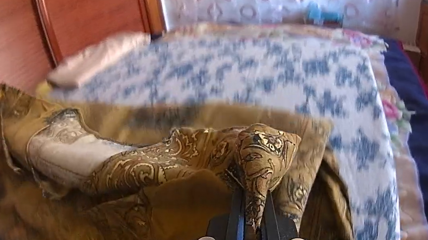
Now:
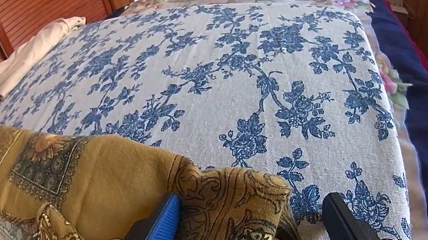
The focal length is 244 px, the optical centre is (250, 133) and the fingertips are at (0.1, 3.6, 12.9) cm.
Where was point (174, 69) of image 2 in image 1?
[248, 80]
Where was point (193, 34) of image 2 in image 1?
[255, 60]
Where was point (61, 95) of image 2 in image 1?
[153, 89]
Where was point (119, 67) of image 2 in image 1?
[202, 75]
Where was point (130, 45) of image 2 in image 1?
[206, 62]
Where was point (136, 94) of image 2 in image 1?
[223, 91]
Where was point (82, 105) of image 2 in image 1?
[178, 96]
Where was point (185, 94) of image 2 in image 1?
[259, 94]
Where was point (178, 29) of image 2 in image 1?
[242, 55]
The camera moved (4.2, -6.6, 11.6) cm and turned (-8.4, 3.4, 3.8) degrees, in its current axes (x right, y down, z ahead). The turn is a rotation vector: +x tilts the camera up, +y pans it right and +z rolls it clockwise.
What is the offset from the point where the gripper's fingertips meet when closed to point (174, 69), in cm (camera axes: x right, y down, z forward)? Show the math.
Match in image 1: (248, 80)
Lens distortion: too large to triangulate
Depth ≈ 22.2 cm
Right of the camera ≈ -7.3 cm
Down from the camera ≈ -6.2 cm
From the fingertips = (right, down, depth) - fingertips = (-7.3, -6.2, 22.2) - (0.1, 3.6, 12.9) = (-7.4, -9.8, 9.3) cm
Would the fingertips close on that exact spot? no
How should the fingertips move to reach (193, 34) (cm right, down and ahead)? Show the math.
Match in image 1: (255, 60)
Lens distortion: too large to triangulate
Depth ≈ 26.6 cm
Right of the camera ≈ -6.7 cm
Down from the camera ≈ -11.6 cm
From the fingertips = (right, down, depth) - fingertips = (-6.7, -11.6, 26.6) - (0.1, 3.6, 12.9) = (-6.8, -15.2, 13.7) cm
Would the fingertips close on that exact spot? no
